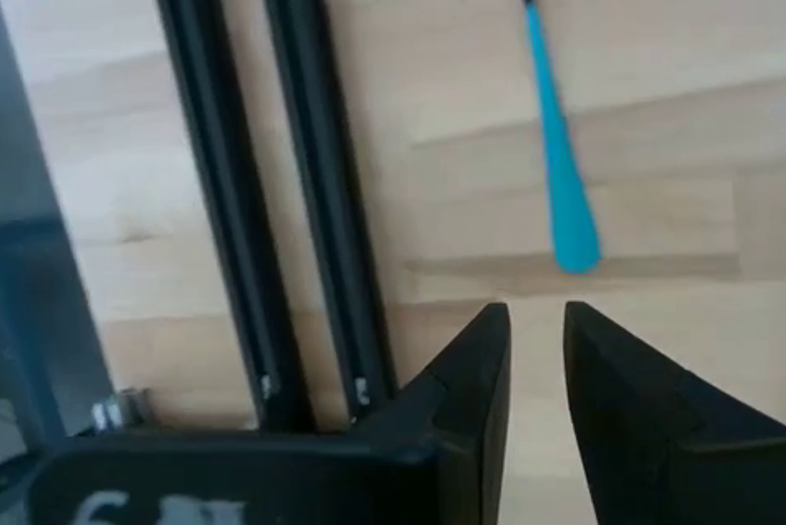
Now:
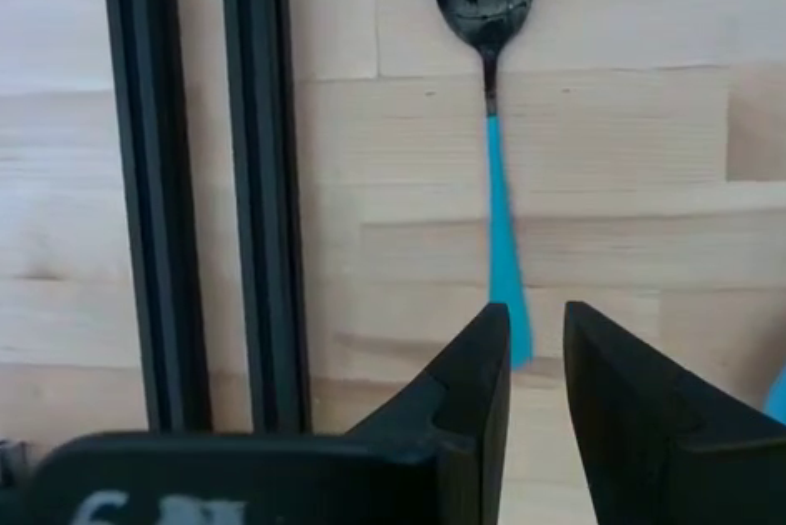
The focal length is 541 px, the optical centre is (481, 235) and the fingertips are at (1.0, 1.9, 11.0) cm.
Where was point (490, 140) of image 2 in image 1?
[531, 36]
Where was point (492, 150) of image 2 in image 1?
[535, 47]
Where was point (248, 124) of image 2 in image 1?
[291, 58]
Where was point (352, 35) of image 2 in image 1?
out of view
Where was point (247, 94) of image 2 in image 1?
[286, 27]
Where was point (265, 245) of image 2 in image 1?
[323, 177]
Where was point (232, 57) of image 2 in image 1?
out of view
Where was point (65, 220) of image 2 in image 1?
[148, 183]
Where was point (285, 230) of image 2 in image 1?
[341, 164]
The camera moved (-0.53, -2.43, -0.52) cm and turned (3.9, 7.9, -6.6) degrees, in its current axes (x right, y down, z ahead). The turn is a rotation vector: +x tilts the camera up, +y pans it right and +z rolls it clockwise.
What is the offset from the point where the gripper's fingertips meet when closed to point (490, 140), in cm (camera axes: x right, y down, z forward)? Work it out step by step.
Same point in image 1: (531, 36)
Lens distortion: small
Corrected for the turn = (531, 36) rotated by (-3.9, -7.9, 6.6) degrees = (476, 80)
Parallax in y = 80 - 140 = -60 px
Pixels from centre = 80 - 235 = -155 px
Depth = (focal length * move down - pixels from centre * move ahead) / parallax = (541 * (-2.43) - (-155) * (-0.52)) / (-60) = (-1314.63 - 80.6) / (-60) = -1395.23 / (-60) = 23.3 cm
Right of the camera = (x - centre x) * depth / focal length = (490 - 481) * 23.3 / 541 = 0.4 cm
Down from the camera = (y - centre y) * depth / focal length = (140 - 235) * 23.3 / 541 = -4.1 cm
Offset = (right, down, depth) - fingertips = (0.4, -4.1, 23.3) - (1.0, 1.9, 11.0) = (-0.6, -6.0, 12.3) cm
Between the fingers? no
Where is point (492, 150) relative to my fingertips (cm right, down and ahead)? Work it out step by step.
Same point in image 1: (535, 47)
Lens distortion: small
Corrected for the turn = (535, 47) rotated by (-3.9, -7.9, 6.6) degrees = (479, 91)
Parallax in y = 91 - 150 = -59 px
Pixels from centre = 91 - 235 = -144 px
Depth = (focal length * move down - pixels from centre * move ahead) / parallax = (541 * (-2.43) - (-144) * (-0.52)) / (-59) = (-1314.63 - 74.88) / (-59) = -1389.51 / (-59) = 23.6 cm
Right of the camera = (x - centre x) * depth / focal length = (492 - 481) * 23.6 / 541 = 0.5 cm
Down from the camera = (y - centre y) * depth / focal length = (150 - 235) * 23.6 / 541 = -3.7 cm
Offset = (right, down, depth) - fingertips = (0.5, -3.7, 23.6) - (1.0, 1.9, 11.0) = (-0.5, -5.6, 12.6) cm
Between the fingers? no
